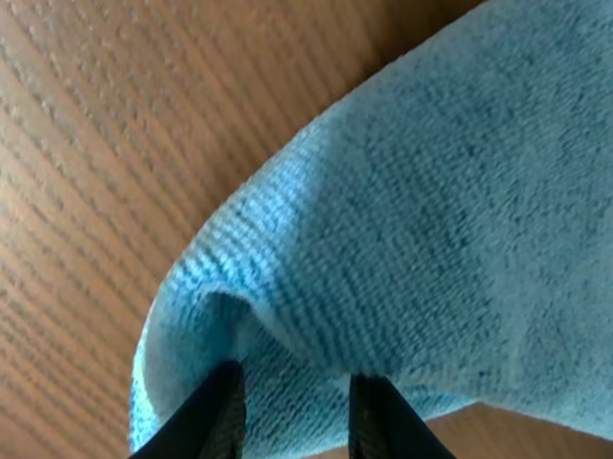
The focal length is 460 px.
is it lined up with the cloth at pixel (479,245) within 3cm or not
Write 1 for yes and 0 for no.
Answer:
0
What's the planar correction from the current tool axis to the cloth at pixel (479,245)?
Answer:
3.9cm right, 2.8cm up
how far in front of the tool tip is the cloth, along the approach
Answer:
~1.5cm
